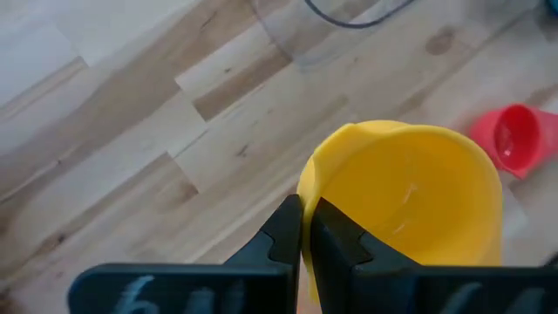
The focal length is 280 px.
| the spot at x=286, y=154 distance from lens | 24.9 cm |
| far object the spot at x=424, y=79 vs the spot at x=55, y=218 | The spot at x=424, y=79 |
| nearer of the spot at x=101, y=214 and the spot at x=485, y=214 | The spot at x=485, y=214 |
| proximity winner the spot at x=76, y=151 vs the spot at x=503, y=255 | The spot at x=76, y=151 |
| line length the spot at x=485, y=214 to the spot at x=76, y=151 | 27.1 cm |
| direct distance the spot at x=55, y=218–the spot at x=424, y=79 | 34.1 cm |
